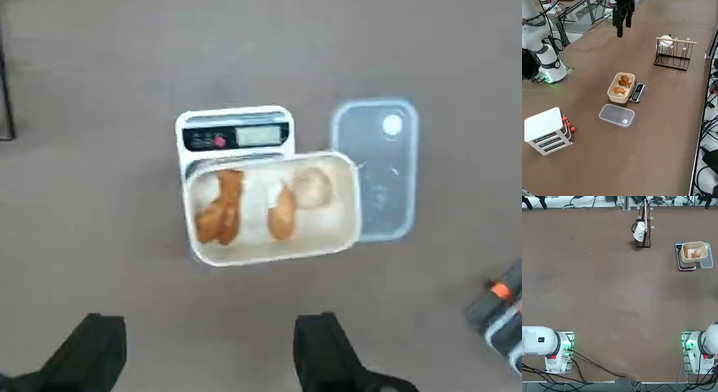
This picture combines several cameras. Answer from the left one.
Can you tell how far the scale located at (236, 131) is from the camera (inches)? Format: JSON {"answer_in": 20.1}
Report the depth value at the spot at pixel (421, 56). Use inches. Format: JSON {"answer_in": 20.3}
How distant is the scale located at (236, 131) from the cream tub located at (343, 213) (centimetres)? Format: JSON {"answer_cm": 16.9}
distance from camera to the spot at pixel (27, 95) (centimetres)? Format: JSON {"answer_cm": 50.3}
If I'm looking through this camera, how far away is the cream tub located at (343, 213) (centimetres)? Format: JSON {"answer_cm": 48.7}
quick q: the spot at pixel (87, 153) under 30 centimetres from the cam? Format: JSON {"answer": false}
